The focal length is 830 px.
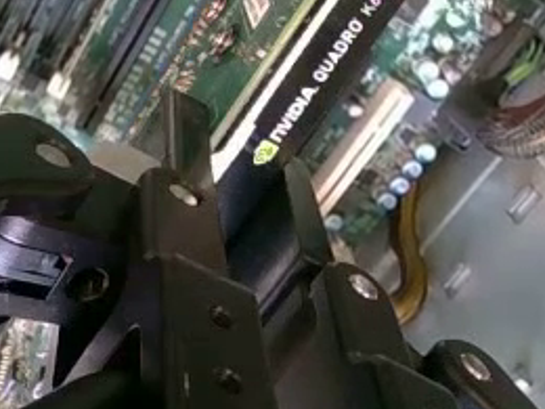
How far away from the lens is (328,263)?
13.9cm

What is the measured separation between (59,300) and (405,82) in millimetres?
247

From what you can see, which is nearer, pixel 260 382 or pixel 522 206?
pixel 260 382

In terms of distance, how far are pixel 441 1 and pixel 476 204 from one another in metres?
0.08

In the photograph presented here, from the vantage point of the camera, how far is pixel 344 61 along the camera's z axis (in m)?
0.15

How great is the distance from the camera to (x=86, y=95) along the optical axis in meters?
0.33

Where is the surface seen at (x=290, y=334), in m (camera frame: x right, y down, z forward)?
(0.003, 0.020, 0.131)

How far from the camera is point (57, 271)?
112 mm

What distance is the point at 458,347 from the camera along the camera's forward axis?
131 millimetres

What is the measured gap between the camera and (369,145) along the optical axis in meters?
0.34

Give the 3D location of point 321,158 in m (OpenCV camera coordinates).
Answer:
(0.020, -0.019, 0.354)

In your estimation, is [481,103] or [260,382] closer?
[260,382]

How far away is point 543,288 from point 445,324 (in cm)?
4.6

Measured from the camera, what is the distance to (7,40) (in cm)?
30.7

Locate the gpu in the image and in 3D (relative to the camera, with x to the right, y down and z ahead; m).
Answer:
(330, 32), at (0.010, -0.031, 0.152)

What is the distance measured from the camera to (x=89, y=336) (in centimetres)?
11.8

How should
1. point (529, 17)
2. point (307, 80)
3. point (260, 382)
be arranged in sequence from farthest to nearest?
point (529, 17) → point (307, 80) → point (260, 382)

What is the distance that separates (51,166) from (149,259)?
20 millimetres
